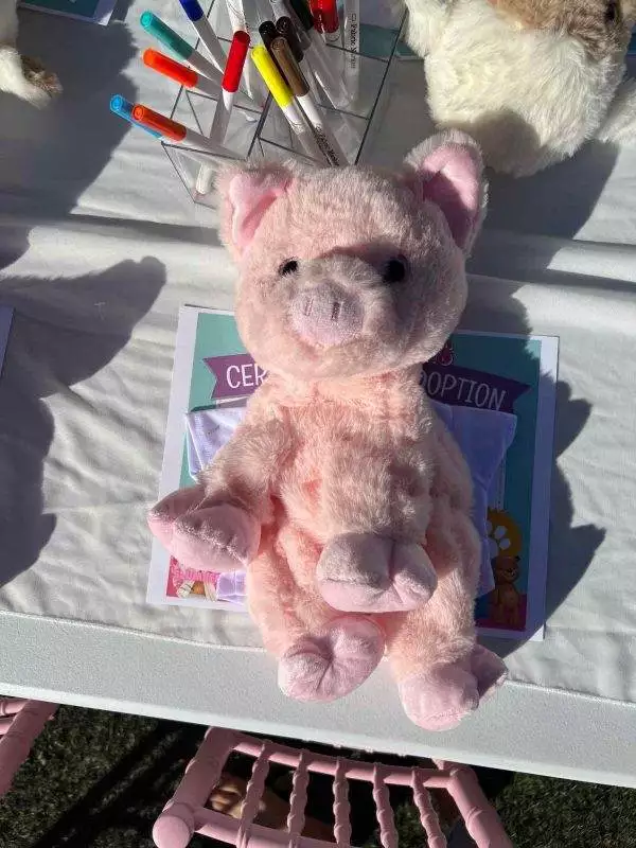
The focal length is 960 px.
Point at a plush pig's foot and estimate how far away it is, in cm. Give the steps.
Location: (374, 573)
Endpoints: (317, 569), (436, 579)
Size in the image = √((436 - 317)² + (579 - 569)²) = 119 px
Physical size ≈ 8.0 cm
Distance from the camera = focal length × physical size / size in the image = 960 × 8.0 / 119 = 64.5 cm
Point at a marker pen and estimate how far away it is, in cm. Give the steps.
Location: (224, 102)
Endpoints: (202, 193), (243, 32)
Size in the image = √((243 - 202)² + (193 - 32)²) = 166 px
Physical size ≈ 12.9 cm
Distance from the camera = focal length × physical size / size in the image = 960 × 12.9 / 166 = 74.6 cm
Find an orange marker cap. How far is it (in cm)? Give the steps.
Location: (158, 122)
Endpoints: (133, 108), (184, 137)
Size in the image = √((184 - 133)² + (137 - 108)²) = 59 px
Physical size ≈ 4.5 cm
Distance from the camera = focal length × physical size / size in the image = 960 × 4.5 / 59 = 73.2 cm
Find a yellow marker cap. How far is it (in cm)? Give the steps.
Location: (271, 76)
Endpoints: (255, 47), (287, 105)
Size in the image = √((287 - 255)² + (105 - 47)²) = 66 px
Physical size ≈ 4.9 cm
Distance from the camera = focal length × physical size / size in the image = 960 × 4.9 / 66 = 71.3 cm
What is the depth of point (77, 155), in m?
0.877
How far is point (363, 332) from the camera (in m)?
0.613
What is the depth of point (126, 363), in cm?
84.9
